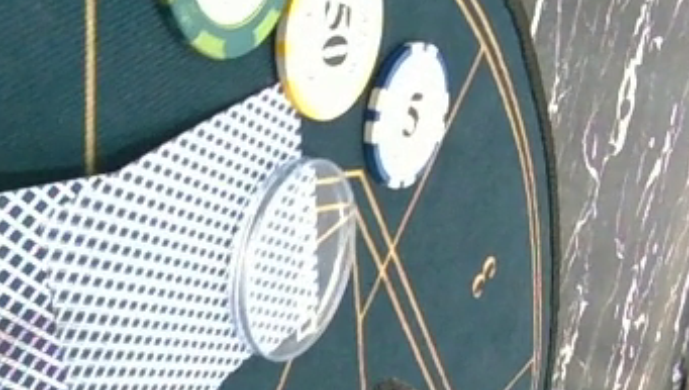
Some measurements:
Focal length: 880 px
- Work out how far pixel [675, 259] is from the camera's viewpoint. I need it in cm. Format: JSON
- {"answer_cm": 61.9}
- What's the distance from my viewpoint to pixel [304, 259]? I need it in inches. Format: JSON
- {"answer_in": 8.5}
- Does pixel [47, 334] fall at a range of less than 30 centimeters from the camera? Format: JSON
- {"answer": true}
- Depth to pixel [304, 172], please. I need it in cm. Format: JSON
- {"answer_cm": 20.8}
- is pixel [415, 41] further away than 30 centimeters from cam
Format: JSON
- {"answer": false}
